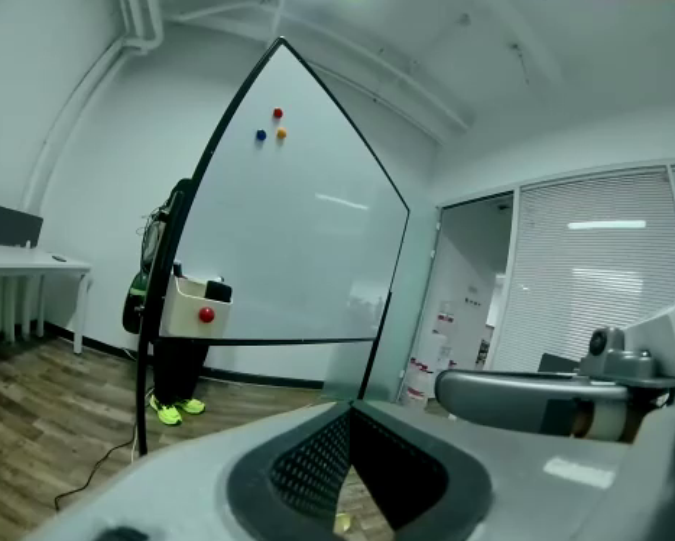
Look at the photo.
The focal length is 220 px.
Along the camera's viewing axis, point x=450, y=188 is 2.41 m out.
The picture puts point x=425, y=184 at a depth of 2.58 m.
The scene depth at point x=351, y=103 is 2.16 m.
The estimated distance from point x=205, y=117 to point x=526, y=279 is 2.99 m.
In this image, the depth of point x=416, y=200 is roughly 2.41 m.
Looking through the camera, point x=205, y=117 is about 1.60 m away.
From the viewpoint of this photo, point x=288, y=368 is 1.97 m away.
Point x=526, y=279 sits 1.36 m from the camera.
